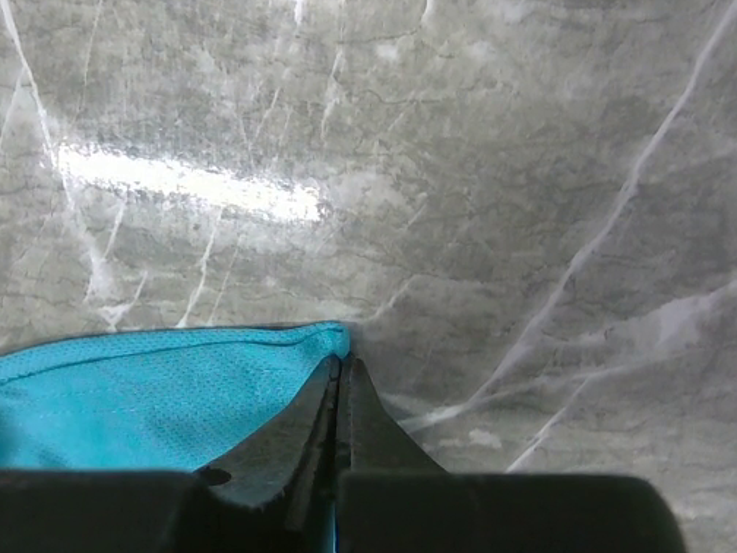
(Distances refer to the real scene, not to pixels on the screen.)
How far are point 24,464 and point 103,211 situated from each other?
9.8 centimetres

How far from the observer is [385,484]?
0.033 metres

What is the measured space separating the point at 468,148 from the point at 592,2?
0.034m

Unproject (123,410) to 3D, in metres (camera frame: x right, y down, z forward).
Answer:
(-0.072, 0.039, 0.166)

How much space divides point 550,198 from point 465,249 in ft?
0.069

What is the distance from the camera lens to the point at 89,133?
13.1 cm

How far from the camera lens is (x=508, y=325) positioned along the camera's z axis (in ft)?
0.449

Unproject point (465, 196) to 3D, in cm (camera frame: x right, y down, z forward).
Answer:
(2.1, -1.7, 12.4)

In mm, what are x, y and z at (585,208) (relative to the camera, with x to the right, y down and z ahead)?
(46, -14, 122)

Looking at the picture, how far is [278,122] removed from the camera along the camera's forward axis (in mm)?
123

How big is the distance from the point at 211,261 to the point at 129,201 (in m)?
0.024

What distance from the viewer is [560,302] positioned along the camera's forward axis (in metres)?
0.132

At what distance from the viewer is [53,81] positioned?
127mm

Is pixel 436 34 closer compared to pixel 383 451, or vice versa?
pixel 383 451

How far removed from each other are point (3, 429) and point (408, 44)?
16.6 centimetres

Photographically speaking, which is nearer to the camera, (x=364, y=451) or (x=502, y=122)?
(x=364, y=451)

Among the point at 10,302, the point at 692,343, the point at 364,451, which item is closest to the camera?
the point at 364,451

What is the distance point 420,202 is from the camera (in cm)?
12.6

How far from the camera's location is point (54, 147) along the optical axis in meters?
0.134

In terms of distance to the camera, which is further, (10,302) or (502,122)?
(10,302)

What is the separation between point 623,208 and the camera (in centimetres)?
12.0

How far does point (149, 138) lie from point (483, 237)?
78mm

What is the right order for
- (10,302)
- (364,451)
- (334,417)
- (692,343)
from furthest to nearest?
(10,302) > (692,343) > (334,417) > (364,451)
